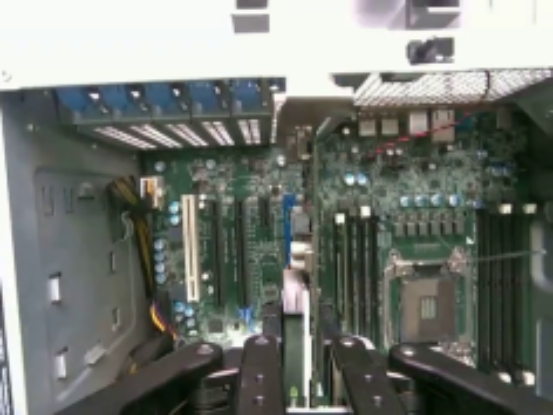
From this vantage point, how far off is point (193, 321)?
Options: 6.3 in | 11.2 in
11.2 in
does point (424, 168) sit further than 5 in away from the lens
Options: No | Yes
Yes
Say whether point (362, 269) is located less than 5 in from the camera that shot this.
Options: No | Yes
No
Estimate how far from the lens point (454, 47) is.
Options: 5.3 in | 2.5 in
5.3 in
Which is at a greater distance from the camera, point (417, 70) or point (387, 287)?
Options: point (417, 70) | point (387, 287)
point (387, 287)
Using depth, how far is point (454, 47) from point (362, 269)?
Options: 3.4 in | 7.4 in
7.4 in
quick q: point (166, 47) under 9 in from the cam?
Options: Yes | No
Yes
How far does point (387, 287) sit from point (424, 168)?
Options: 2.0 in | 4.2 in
4.2 in
